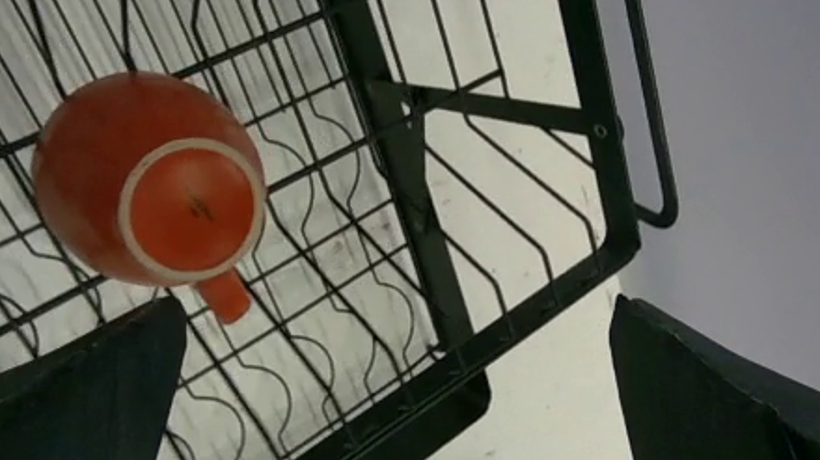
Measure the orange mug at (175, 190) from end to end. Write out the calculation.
Physical span ≈ 6.7 cm
Edges: (40, 137), (262, 224)
Apparent span = √((262 - 40)² + (224 - 137)²) = 238 px
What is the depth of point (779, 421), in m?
0.084
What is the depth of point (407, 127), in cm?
43.4
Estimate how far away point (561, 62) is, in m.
0.571
